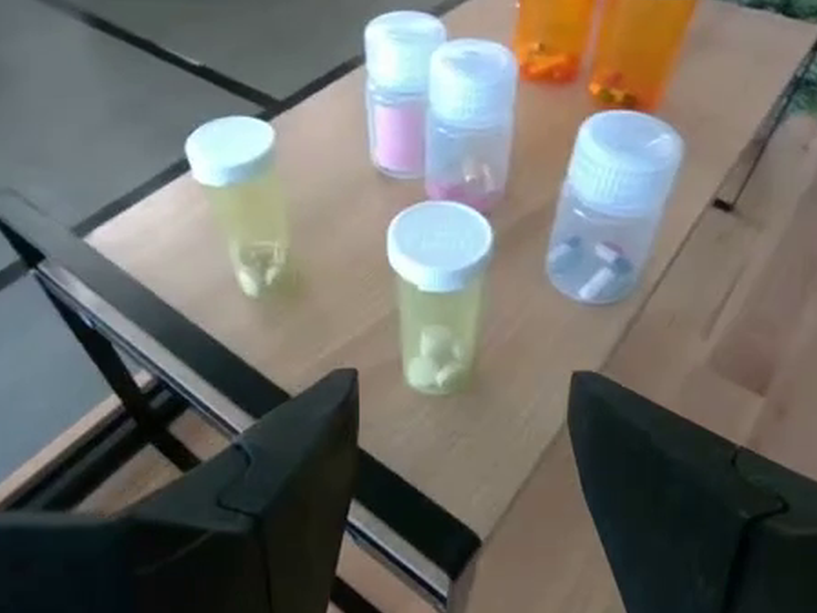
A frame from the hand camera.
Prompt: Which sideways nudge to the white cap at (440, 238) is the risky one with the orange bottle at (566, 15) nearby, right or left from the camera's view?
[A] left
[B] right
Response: [B] right

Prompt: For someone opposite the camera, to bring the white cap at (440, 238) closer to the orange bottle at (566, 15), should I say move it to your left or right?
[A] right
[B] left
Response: [B] left

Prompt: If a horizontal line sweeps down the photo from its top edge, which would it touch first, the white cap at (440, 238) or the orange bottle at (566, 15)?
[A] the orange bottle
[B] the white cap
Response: [A] the orange bottle

